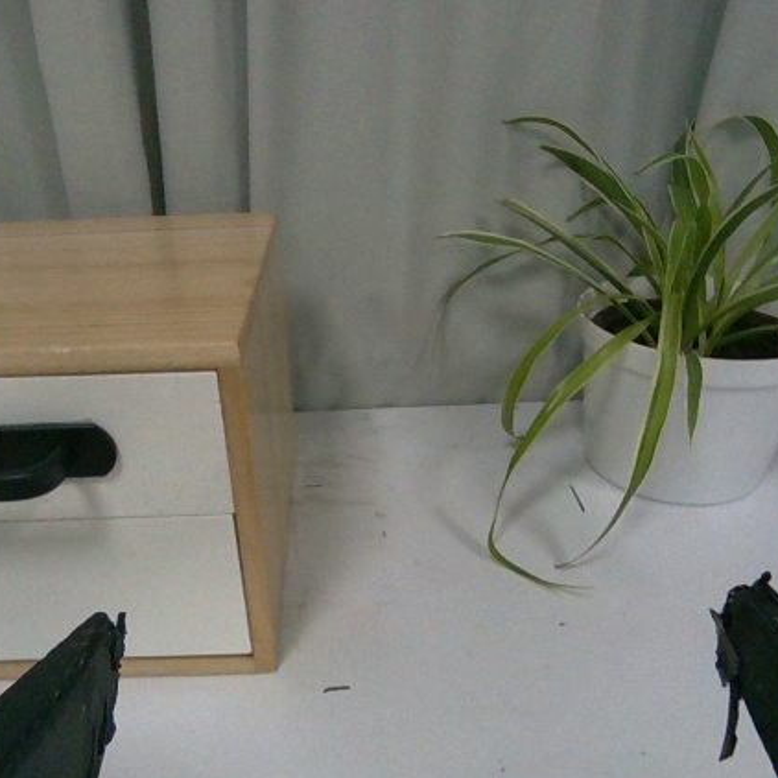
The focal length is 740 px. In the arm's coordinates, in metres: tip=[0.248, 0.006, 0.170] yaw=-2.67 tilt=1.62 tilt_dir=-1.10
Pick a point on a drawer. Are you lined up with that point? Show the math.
Drawer: pixel (172, 434)
Where the gripper would land if lowered vertically: below the image
Offset right in the image ≈ -0.085 m
Offset up in the image ≈ 0.234 m
Image right, in the arm's axes = (cos(yaw), sin(yaw)) = (cos(-2.67), sin(-2.67)) = (-0.891, -0.454)
Image up, in the arm's axes = (-sin(yaw), cos(yaw)) = (0.454, -0.891)
Move = offset right × image right + offset up × image up = -0.085 × (-0.891, -0.454) + 0.234 × (0.454, -0.891) = (0.182, -0.170) m
New position = tip + move = (0.248, 0.006) + (0.182, -0.170) = (0.430, -0.164) m
Distance to move = √(0.182² + (-0.170)²) = 0.249 m
Lined up (within 0.02 m)? 0.249 ≥ 0.02, so no
